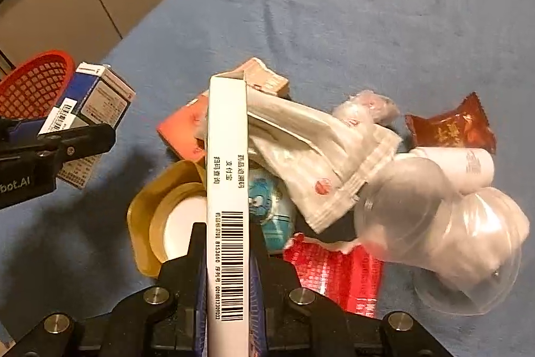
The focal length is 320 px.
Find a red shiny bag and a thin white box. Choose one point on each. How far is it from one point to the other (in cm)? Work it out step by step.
Red shiny bag: pixel (339, 270), depth ≈ 15.7 cm
Thin white box: pixel (227, 207), depth ≈ 10.7 cm
Gap in the image plane ≈ 7.8 cm
Depth gap = 15.7 - 10.7 = 5.0 cm
Straight-line distance = √(gap in the image plane² + depth gap²) = √(7.8² + 5.0²) = 9.3 cm
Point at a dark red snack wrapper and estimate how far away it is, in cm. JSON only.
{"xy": [452, 125], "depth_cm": 18.1}
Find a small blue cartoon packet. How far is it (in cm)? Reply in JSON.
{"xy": [271, 207], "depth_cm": 19.4}
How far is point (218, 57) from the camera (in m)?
0.32
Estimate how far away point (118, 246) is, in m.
0.23
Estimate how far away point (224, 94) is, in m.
0.12
